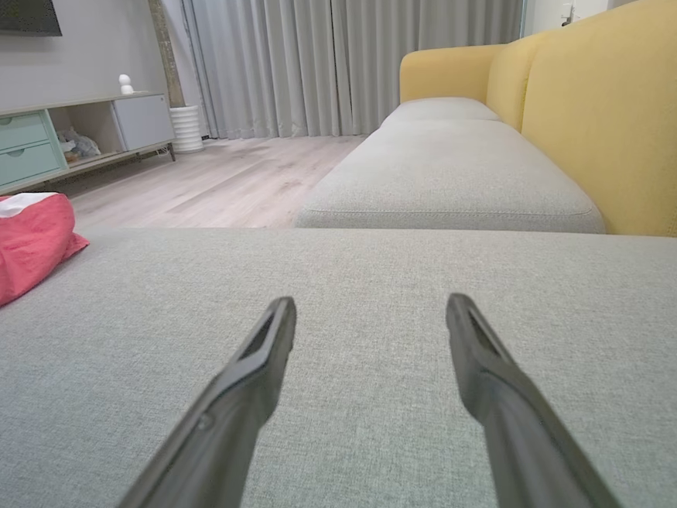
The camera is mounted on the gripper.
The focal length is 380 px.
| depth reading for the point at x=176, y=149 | 3.33 metres |
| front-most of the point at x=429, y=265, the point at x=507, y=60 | The point at x=429, y=265 |
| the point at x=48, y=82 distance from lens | 2.49 metres |
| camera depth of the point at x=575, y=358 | 0.23 metres |
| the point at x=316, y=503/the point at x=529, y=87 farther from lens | The point at x=529, y=87 |
